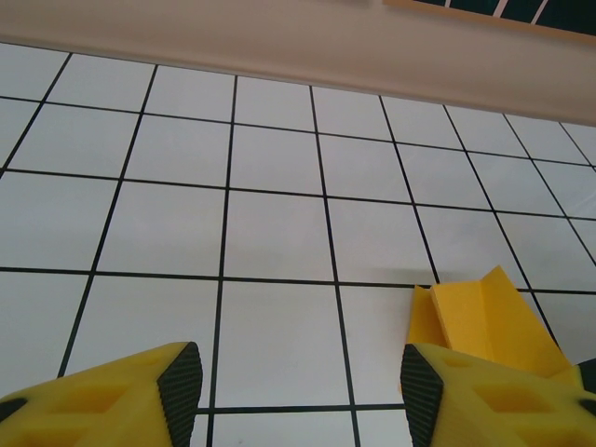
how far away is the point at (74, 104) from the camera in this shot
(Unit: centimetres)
About 39.4 cm
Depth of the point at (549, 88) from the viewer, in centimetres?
About 56.8 cm
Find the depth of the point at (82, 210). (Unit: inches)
About 12.5 in
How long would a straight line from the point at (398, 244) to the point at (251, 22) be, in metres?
About 0.334 m
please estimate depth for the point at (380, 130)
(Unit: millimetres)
About 467 mm
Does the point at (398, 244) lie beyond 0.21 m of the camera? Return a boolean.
True
